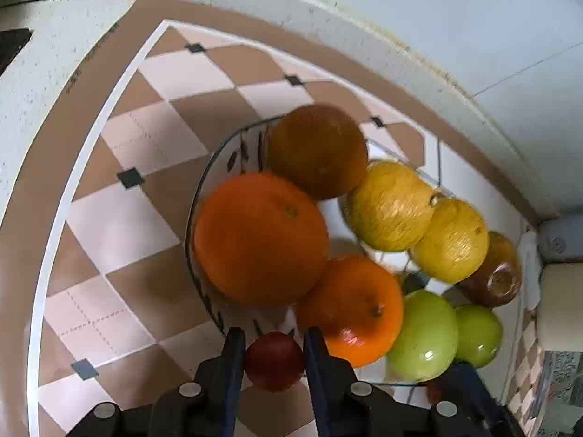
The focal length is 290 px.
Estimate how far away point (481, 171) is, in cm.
27.4
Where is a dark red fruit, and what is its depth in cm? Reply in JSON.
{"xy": [273, 361], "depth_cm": 10.8}
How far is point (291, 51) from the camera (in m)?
0.197
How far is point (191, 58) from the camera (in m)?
0.170
